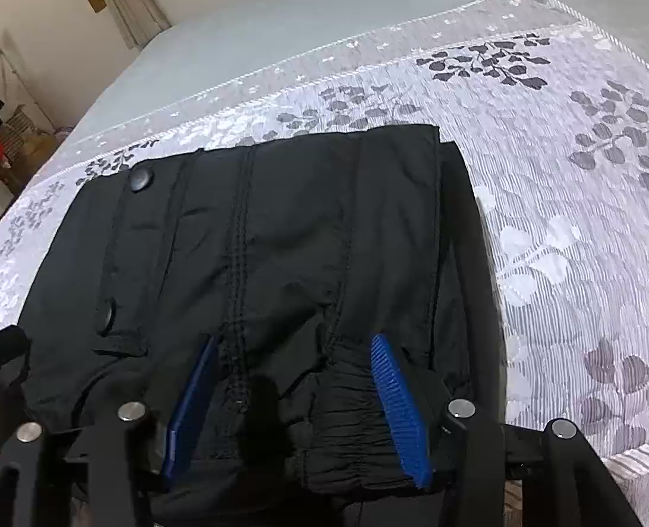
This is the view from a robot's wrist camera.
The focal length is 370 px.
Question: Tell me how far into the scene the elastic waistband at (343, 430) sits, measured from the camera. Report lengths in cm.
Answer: 11.1 cm

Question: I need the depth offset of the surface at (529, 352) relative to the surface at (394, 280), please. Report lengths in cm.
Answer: 3.8 cm

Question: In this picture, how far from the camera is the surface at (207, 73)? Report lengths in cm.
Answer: 70.1 cm

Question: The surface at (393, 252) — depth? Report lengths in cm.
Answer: 13.6 cm

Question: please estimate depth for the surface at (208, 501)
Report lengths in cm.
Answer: 10.8 cm

